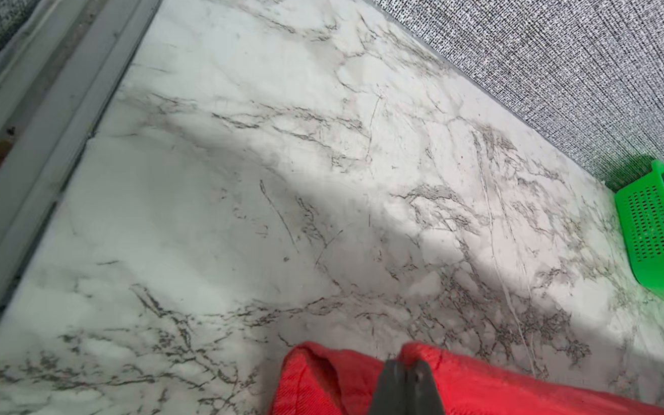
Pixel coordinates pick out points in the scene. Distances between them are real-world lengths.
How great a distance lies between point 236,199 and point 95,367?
100 mm

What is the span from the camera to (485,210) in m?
0.37

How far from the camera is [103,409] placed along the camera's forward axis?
0.587ft

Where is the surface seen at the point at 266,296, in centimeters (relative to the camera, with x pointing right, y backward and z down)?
(-3.8, -22.6, 5.1)

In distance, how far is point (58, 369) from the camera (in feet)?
0.58

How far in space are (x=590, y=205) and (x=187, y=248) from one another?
0.65 meters

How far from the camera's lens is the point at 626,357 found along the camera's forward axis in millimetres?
455

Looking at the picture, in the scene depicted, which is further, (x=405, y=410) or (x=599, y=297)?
(x=599, y=297)

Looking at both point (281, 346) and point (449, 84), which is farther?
point (449, 84)

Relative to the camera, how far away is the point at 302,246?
0.813 feet

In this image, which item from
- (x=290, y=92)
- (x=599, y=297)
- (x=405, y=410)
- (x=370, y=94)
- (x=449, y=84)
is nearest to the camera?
(x=405, y=410)

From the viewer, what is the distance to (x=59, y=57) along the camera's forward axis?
254 millimetres

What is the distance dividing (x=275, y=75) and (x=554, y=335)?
405 mm

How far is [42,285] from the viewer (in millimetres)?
181

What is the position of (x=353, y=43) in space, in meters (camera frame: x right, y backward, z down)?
(0.024, -0.340, -0.159)

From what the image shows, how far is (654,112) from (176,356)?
29.44 inches

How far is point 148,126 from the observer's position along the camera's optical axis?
22.2 cm

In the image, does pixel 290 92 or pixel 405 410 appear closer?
pixel 405 410

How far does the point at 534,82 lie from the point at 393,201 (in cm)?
37.1

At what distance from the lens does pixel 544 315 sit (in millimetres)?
373

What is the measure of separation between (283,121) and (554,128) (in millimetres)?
534

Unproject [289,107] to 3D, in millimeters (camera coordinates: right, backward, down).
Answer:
(-31, -277, -75)

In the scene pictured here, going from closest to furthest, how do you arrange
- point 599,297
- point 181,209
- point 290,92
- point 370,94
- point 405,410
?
point 405,410 → point 181,209 → point 290,92 → point 370,94 → point 599,297
